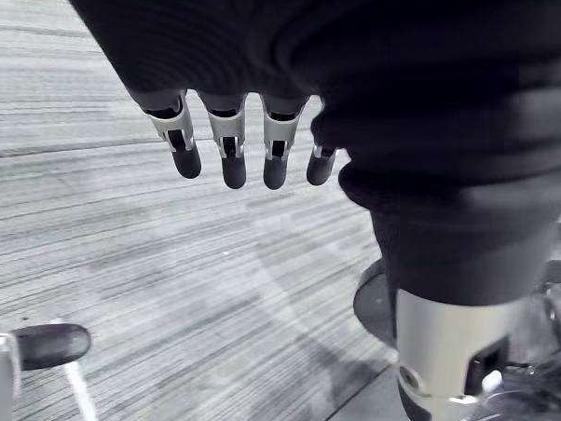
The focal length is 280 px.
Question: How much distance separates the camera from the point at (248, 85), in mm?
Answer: Approximately 91 millimeters

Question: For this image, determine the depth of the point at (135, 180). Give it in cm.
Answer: Approximately 59.9 centimeters

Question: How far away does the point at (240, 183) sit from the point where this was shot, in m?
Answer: Approximately 0.211 meters

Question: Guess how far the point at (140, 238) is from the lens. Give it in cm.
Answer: Approximately 56.5 centimeters

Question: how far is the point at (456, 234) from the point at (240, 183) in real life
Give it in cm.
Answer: Approximately 17.1 centimeters

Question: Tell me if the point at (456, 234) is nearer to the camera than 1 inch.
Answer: No

